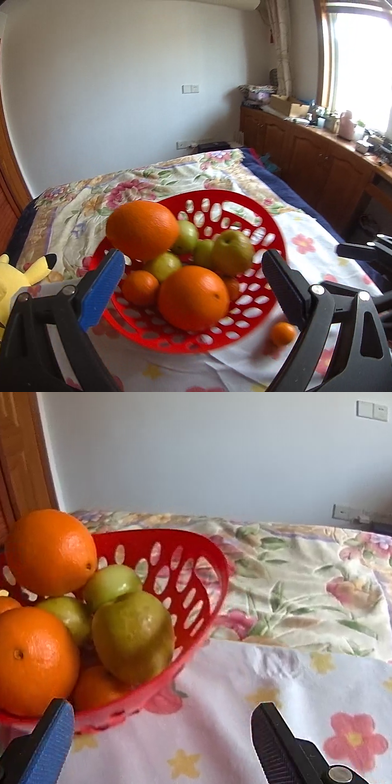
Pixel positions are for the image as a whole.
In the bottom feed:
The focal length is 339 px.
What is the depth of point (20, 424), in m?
1.70
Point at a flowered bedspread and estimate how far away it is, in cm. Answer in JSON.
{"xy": [309, 583], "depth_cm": 85.1}
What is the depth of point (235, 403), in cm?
149.4
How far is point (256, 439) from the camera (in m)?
1.58
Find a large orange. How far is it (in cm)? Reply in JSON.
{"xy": [51, 552], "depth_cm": 26.4}
